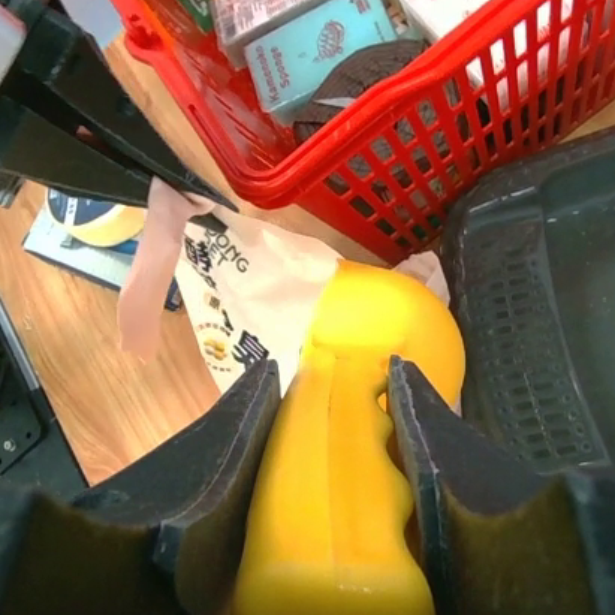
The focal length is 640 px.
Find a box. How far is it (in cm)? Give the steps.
Location: (297, 53)
Opposite edges: (257, 91), (386, 17)
Apparent size = √((386 - 257)² + (91 - 17)²) = 149 px
Actual size ≈ 11.1 cm
Depth = focal length × actual size / apparent size = 640 × 11.1 / 149 = 47.7 cm
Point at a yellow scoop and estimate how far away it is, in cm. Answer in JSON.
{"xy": [332, 599], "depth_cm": 7.1}
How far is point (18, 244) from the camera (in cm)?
69.5
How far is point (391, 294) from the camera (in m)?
0.184
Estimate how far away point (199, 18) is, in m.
0.562
